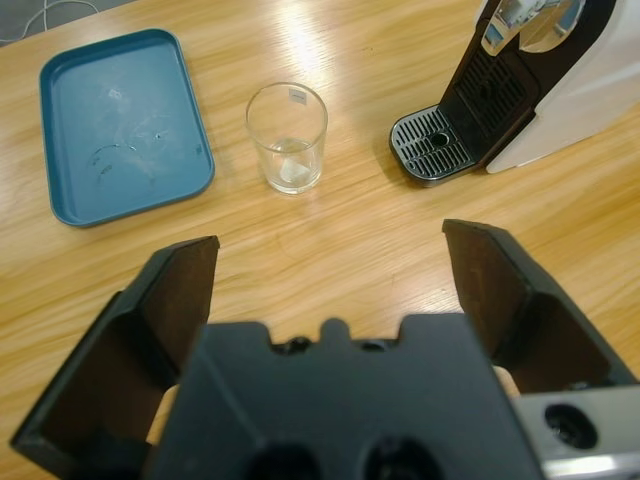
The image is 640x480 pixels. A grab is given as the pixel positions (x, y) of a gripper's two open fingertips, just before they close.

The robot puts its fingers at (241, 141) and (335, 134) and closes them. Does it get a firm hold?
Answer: Yes

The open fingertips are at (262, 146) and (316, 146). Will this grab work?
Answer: No

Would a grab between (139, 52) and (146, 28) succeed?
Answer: Yes

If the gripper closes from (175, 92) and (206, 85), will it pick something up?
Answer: Yes

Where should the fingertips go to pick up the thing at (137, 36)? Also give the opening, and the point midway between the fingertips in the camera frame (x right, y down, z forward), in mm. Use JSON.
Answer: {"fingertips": [[183, 106], [207, 100]], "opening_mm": 28, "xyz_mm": [-155, -183, 349]}

